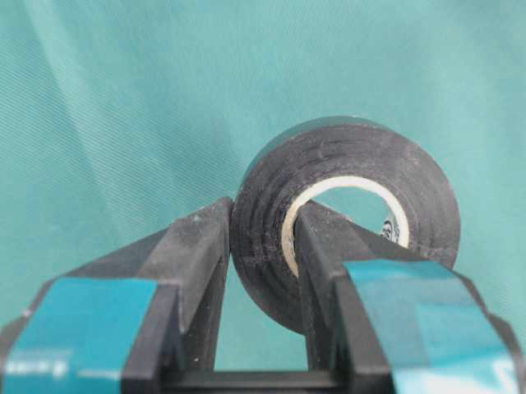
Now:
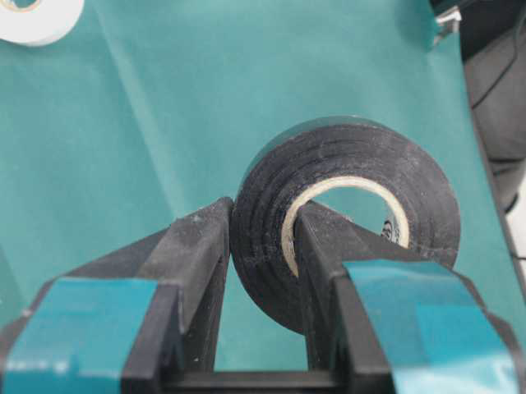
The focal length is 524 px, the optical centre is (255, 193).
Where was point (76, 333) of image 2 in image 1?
on the gripper
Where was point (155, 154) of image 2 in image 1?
[95, 150]
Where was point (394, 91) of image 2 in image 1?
[479, 50]
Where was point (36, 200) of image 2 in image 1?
out of view
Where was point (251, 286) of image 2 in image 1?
moved
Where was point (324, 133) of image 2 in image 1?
moved
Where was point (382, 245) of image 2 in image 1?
on the gripper
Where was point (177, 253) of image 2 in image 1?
on the gripper
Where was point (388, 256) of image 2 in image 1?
on the gripper
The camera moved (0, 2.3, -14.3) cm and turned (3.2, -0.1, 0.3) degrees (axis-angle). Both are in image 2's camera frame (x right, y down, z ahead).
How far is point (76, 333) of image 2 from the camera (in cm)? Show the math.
Match in image 1: it moves with the camera, so can't triangulate
Estimated depth ≈ 7.4 cm
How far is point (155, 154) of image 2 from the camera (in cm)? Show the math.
Match in image 1: (95, 150)
Lens distortion: small
Without the rotation = (95, 150) rotated by (-3.2, 0.1, -0.3) degrees = (96, 180)
Shift in x = 96 − 155 = -59 px
Pixels from centre = 96 − 255 = -159 px
Depth = (focal length × move right − pixels from centre × move ahead) ÷ shift = (524 × 0 − (-159) × (-14.3)) ÷ (-59) = (0 − 2273.7) ÷ (-59) = -2273.7 ÷ (-59) = 38.5 cm
